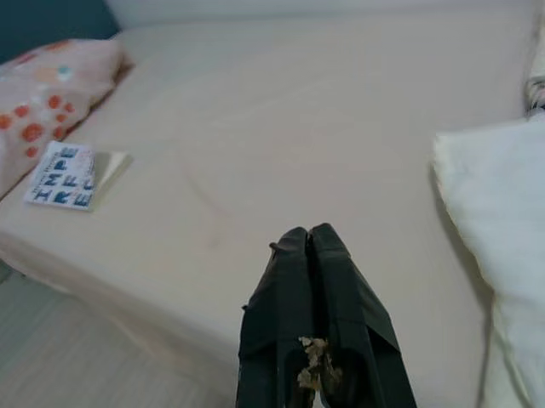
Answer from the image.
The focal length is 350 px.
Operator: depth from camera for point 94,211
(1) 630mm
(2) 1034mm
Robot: (1) 630mm
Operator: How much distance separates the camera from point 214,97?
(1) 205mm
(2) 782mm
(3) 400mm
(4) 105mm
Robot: (2) 782mm
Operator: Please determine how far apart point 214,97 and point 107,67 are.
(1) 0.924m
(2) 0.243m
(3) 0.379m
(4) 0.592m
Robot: (3) 0.379m
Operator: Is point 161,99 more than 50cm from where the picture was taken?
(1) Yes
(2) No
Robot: (1) Yes
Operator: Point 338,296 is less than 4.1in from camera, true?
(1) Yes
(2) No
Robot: (1) Yes
